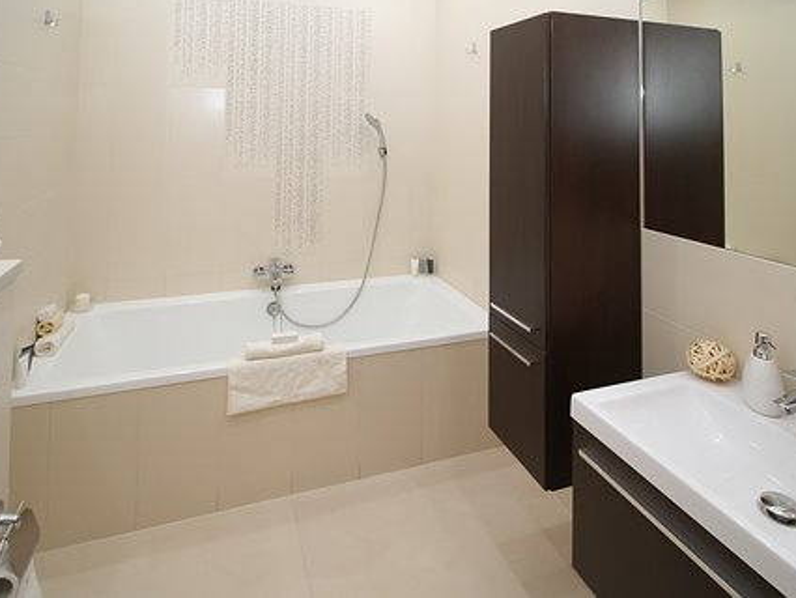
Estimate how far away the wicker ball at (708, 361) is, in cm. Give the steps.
Edges: (686, 361), (736, 361)
Actual size ~ 13.3 cm
Size in pixels = 736 - 686 = 50 px
Focal length ~ 490 px
Depth = focal length * actual size / size in pixels = 490 * 13.3 / 50 = 130.3 cm
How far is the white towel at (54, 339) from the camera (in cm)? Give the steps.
Edges: (36, 356), (75, 321)
Actual size ~ 22.5 cm
Size in pixels = sqrt((75 - 36)**2 + (356 - 321)**2) = 52 px
Depth = focal length * actual size / size in pixels = 490 * 22.5 / 52 = 212.0 cm
